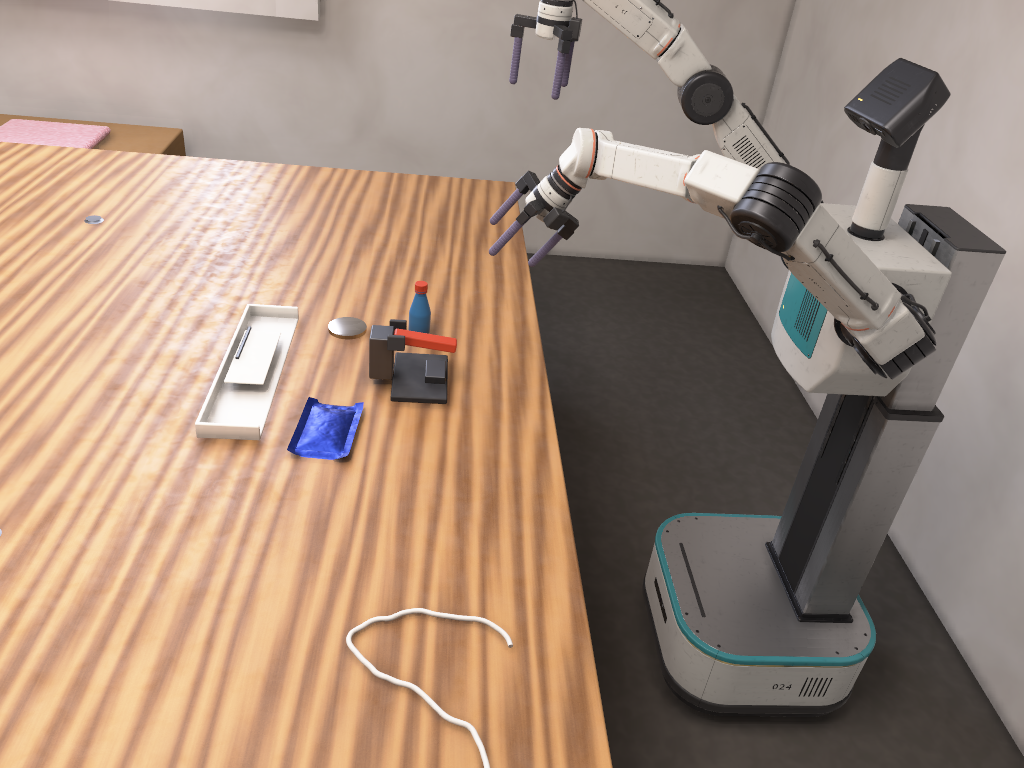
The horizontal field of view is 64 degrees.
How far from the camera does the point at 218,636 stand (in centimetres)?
121.7

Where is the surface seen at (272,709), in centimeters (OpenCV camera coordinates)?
(-32.7, 44.4, 112.8)

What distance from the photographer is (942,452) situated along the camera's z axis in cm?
244.4

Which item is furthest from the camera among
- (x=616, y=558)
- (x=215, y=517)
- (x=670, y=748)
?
(x=616, y=558)

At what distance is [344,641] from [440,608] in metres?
0.157

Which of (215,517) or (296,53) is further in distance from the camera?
(296,53)

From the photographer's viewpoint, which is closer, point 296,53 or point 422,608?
point 422,608

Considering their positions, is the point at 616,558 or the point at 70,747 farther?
the point at 616,558

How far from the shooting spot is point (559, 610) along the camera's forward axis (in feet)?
4.346

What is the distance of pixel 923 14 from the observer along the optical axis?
2.661 metres

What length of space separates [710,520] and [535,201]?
115.7 cm

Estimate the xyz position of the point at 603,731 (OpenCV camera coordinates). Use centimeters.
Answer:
(12.7, 48.4, 115.2)

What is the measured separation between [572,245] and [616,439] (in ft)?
5.067

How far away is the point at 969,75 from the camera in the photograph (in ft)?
7.914

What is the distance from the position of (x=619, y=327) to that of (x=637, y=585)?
60.39 inches

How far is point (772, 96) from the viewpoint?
383.9 cm

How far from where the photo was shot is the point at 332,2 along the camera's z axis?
3537mm

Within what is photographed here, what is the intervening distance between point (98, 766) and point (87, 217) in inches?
68.32

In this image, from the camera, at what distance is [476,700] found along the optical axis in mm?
1172

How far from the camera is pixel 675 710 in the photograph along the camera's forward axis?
2.066 meters

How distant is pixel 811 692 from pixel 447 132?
2.882 metres

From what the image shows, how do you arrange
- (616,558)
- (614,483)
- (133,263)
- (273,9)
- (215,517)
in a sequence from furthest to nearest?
(273,9)
(614,483)
(616,558)
(133,263)
(215,517)

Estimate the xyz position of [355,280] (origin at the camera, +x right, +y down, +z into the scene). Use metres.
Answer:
(-0.415, -0.274, 2.192)
